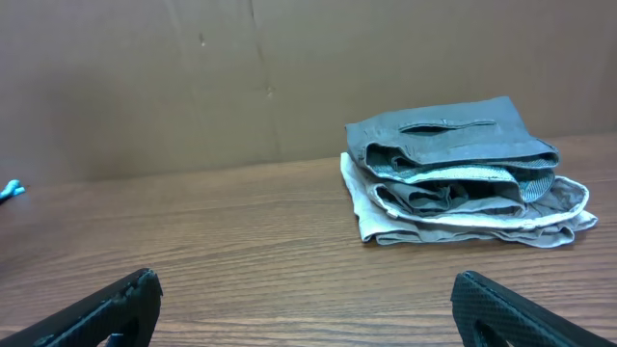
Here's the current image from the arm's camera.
* **the spot at x=235, y=262 depth (from camera):** 38.9cm.
* **closer to viewer the spot at x=409, y=140 vs the spot at x=302, y=293:** The spot at x=302, y=293.
* **proximity winner the spot at x=451, y=18 vs the spot at x=430, y=148:** The spot at x=430, y=148.
